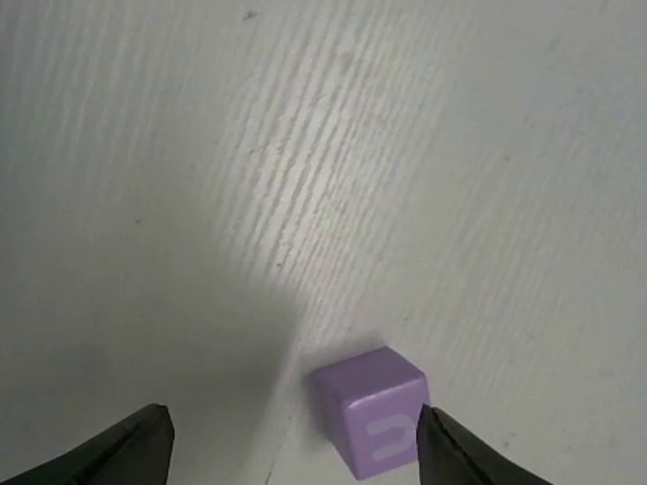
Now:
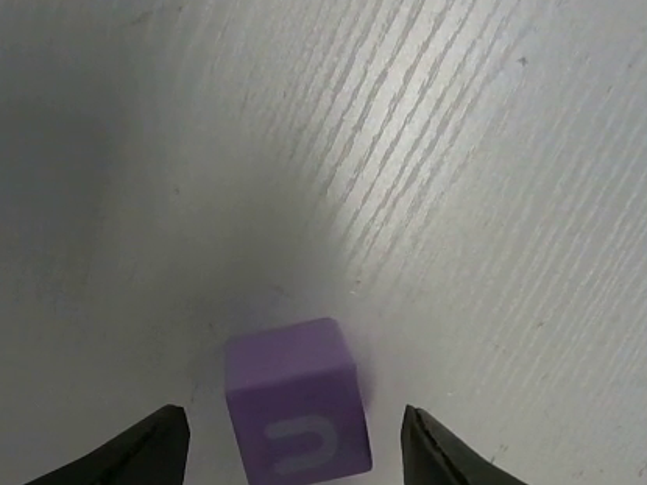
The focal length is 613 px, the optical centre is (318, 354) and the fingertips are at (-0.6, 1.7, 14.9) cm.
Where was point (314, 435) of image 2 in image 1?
[399, 429]
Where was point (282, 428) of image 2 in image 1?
[378, 425]
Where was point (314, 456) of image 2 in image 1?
[398, 445]
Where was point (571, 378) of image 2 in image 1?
[556, 376]
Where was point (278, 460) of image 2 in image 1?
[374, 450]
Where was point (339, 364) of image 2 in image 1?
[414, 376]
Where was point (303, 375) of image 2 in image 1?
[391, 385]
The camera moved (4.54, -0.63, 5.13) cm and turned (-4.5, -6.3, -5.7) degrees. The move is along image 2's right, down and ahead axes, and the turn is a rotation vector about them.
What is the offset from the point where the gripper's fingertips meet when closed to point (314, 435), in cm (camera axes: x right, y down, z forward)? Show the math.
In image 1: (399, 429)
Lens distortion: small
Corrected for the turn = (399, 429) rotated by (4.5, 6.3, 5.7) degrees = (462, 393)
Parallax in x = 462 - 314 = 148 px
Pixels from centre = 462 - 318 = 144 px
Depth = (focal length * move right - pixels from centre * move ahead) / parallax = (613 * 4.54 - 144 * 5.13) / 148 = (2783.02 - 738.72) / 148 = 2044.3 / 148 = 13.8 cm
Right of the camera = (x - centre x) * depth / focal length = (314 - 318) * 13.8 / 613 = -0.1 cm
Down from the camera = (y - centre y) * depth / focal length = (435 - 354) * 13.8 / 613 = 1.8 cm
Offset = (right, down, depth) - fingertips = (-0.1, 1.8, 13.8) - (-0.6, 1.7, 14.9) = (0.5, 0.1, -1.1) cm
Would closing now pinch that exact spot? yes
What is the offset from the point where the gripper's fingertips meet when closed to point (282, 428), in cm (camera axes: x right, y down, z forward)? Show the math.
In image 1: (378, 425)
Lens distortion: small
Corrected for the turn = (378, 425) rotated by (4.5, 6.3, 5.7) degrees = (441, 386)
Parallax in x = 441 - 282 = 159 px
Pixels from centre = 441 - 318 = 123 px
Depth = (focal length * move right - pixels from centre * move ahead) / parallax = (613 * 4.54 - 123 * 5.13) / 159 = (2783.02 - 630.99) / 159 = 2152.03 / 159 = 13.5 cm
Right of the camera = (x - centre x) * depth / focal length = (282 - 318) * 13.5 / 613 = -0.8 cm
Down from the camera = (y - centre y) * depth / focal length = (428 - 354) * 13.5 / 613 = 1.6 cm
Offset = (right, down, depth) - fingertips = (-0.8, 1.6, 13.5) - (-0.6, 1.7, 14.9) = (-0.2, -0.1, -1.4) cm
Would closing now pinch that exact spot? maybe
